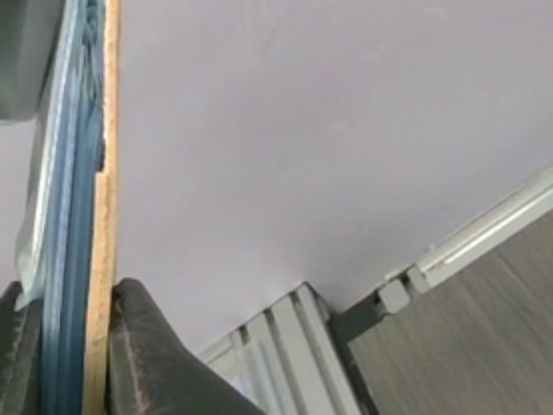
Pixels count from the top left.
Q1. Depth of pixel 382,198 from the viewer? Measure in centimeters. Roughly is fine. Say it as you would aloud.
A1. eighty centimetres

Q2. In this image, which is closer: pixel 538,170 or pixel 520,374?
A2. pixel 520,374

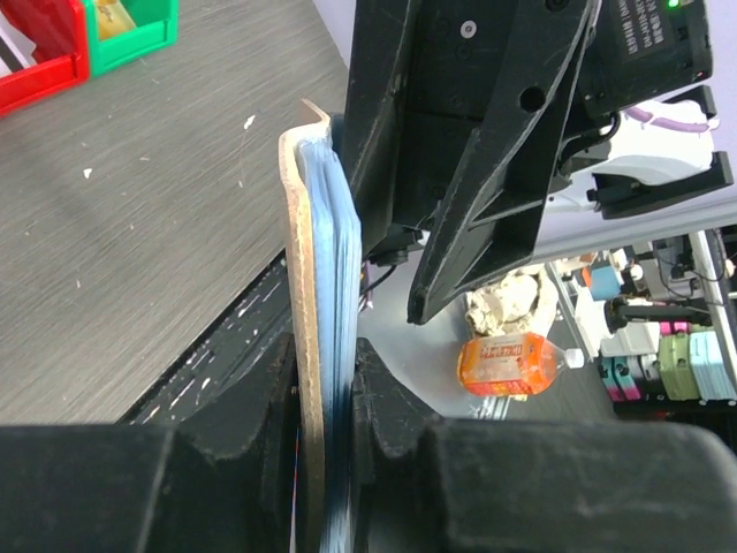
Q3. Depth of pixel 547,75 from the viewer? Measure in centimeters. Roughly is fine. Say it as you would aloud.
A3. sixteen centimetres

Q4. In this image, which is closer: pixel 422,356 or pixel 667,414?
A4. pixel 422,356

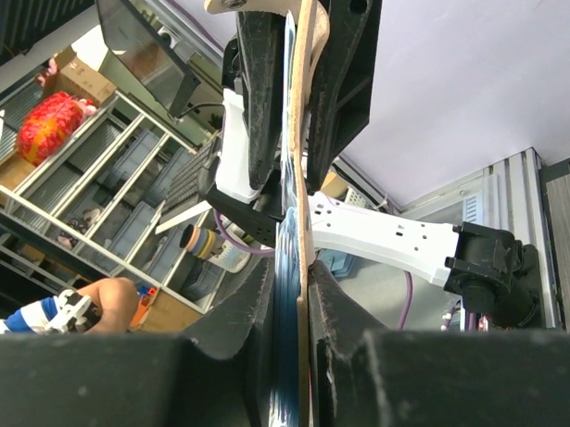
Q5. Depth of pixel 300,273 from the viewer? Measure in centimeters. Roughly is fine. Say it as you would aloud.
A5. twelve centimetres

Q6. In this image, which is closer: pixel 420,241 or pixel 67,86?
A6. pixel 420,241

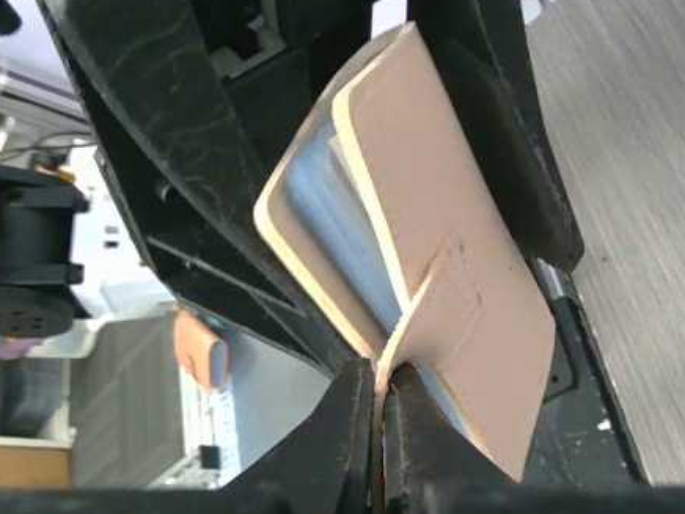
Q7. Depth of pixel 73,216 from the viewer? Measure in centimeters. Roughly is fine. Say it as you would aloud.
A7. forty-three centimetres

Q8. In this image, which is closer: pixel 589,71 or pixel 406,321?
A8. pixel 406,321

